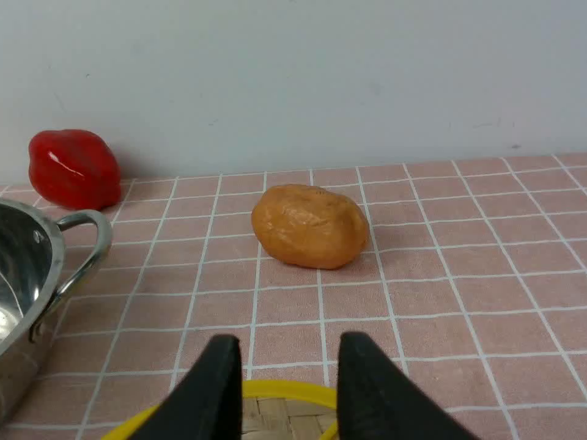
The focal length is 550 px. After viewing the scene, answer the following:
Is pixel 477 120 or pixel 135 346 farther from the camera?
pixel 477 120

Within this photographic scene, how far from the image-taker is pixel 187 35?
482 millimetres

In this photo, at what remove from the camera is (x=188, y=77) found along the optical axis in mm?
506

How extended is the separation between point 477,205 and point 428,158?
0.347 ft

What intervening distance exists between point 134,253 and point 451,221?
255mm

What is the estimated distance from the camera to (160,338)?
357 millimetres

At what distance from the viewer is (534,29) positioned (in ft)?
1.534

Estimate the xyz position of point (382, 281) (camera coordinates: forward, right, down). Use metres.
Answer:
(0.384, 0.061, 0.042)

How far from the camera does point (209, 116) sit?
528 mm

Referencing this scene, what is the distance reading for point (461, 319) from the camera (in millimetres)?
342

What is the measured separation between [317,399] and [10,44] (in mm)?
423

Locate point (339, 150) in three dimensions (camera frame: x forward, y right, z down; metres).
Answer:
(0.544, 0.044, -0.068)

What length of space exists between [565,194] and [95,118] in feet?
1.390

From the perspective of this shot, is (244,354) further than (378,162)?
No

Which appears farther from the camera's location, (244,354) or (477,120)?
(477,120)

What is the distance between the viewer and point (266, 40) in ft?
1.578

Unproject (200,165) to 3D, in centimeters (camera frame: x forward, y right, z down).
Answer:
(56.1, -9.4, -5.6)

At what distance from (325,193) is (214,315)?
0.374ft

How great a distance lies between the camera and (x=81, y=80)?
0.513m

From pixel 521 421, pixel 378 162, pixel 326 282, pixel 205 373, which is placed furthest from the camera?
pixel 378 162

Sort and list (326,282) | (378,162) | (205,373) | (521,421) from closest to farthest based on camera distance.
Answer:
(205,373)
(521,421)
(326,282)
(378,162)

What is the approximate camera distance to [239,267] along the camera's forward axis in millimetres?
416

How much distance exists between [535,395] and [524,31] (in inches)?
12.22
